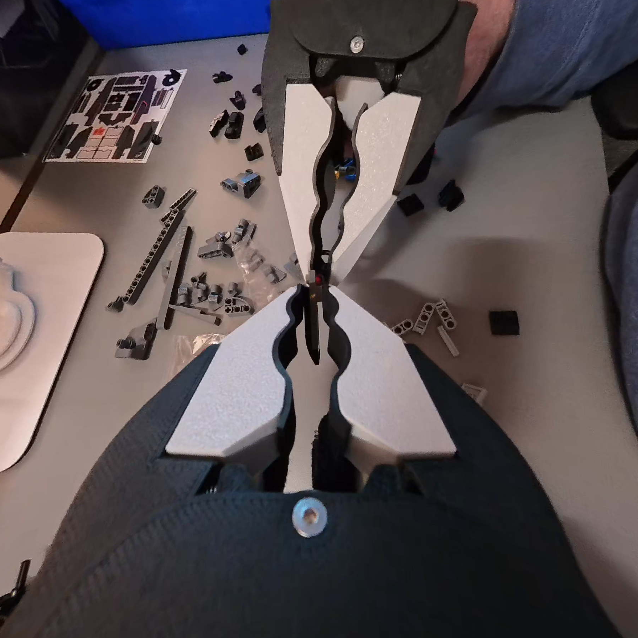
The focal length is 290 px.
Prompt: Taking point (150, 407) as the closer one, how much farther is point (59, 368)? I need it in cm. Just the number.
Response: 17.9

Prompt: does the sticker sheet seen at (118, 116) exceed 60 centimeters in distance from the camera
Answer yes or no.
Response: No.

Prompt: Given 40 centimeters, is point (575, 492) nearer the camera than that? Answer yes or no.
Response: Yes.

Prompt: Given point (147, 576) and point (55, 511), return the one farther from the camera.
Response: point (55, 511)

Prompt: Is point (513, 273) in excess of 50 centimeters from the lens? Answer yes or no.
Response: No.

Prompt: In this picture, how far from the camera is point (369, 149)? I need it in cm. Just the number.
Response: 13.7

